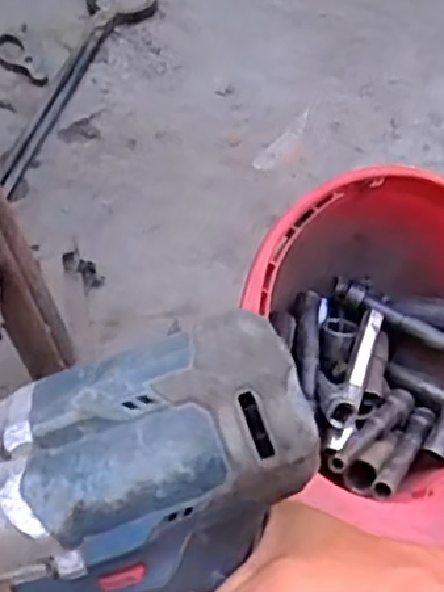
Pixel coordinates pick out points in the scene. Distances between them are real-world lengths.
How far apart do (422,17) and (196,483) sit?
0.841 m

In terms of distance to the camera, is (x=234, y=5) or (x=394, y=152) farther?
(x=234, y=5)

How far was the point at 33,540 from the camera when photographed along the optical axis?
0.247 metres

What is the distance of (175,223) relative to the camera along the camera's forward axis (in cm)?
80.8

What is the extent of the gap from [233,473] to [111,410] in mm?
40

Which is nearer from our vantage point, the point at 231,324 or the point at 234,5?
the point at 231,324

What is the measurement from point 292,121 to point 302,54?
10.4 centimetres

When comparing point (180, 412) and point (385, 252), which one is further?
point (385, 252)

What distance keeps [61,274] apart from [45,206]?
10.2 cm

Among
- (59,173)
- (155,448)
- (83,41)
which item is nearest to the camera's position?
(155,448)

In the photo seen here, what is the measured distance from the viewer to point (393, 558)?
0.902ft

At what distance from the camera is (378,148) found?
863 mm

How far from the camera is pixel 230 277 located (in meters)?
0.767

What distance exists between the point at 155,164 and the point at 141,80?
12.5 centimetres

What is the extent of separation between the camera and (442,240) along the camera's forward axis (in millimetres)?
654

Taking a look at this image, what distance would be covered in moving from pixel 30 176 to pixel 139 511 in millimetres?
635

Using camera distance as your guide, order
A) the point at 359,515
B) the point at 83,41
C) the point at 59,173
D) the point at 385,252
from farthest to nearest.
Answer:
the point at 83,41
the point at 59,173
the point at 385,252
the point at 359,515

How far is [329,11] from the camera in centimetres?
97.0

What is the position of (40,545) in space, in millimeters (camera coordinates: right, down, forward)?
(-53, 73, 249)

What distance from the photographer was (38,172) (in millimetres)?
837

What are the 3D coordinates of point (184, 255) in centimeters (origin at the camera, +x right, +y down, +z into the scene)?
(-3.5, -3.8, 78.4)

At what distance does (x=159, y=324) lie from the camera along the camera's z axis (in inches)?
29.03

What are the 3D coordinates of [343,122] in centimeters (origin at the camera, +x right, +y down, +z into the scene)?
(12.7, -18.1, 87.9)
